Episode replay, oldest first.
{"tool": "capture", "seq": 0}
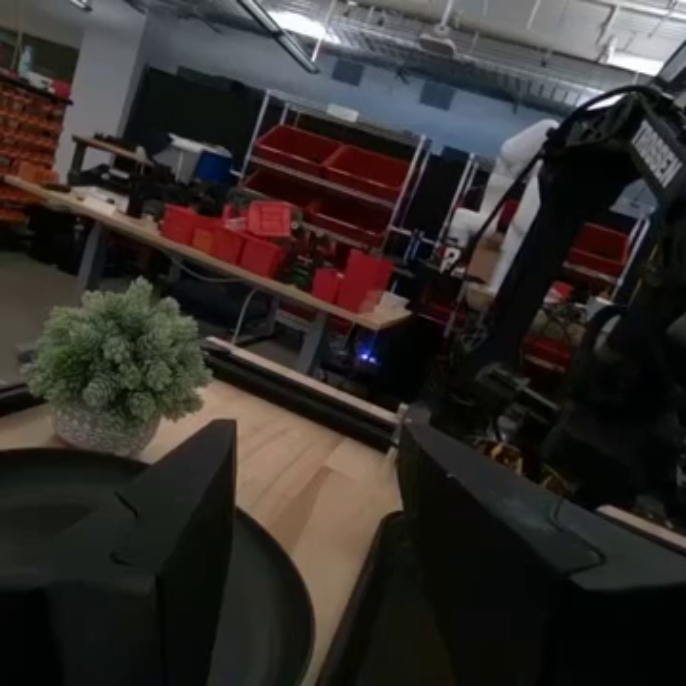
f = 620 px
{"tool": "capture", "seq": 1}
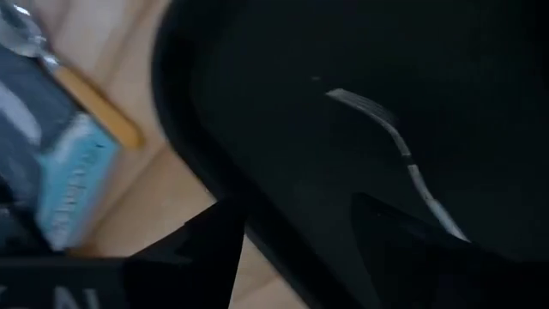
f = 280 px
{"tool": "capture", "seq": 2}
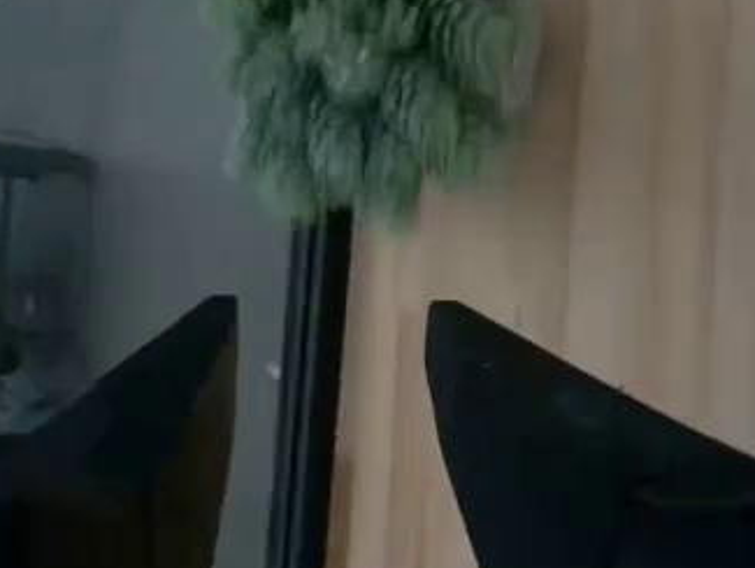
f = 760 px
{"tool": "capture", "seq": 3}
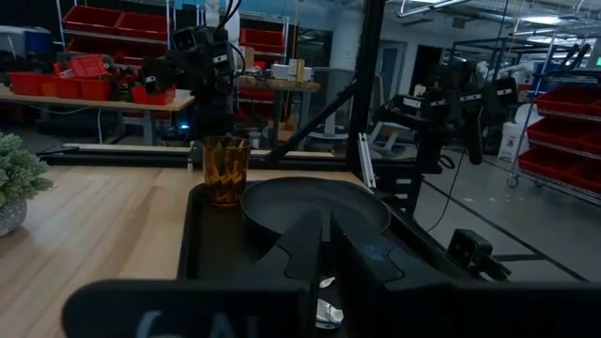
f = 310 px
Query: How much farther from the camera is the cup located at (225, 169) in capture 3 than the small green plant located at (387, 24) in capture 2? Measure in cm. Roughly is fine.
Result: 28 centimeters
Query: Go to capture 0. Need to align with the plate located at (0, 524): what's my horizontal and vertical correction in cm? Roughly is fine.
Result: 18 centimeters left, 18 centimeters down
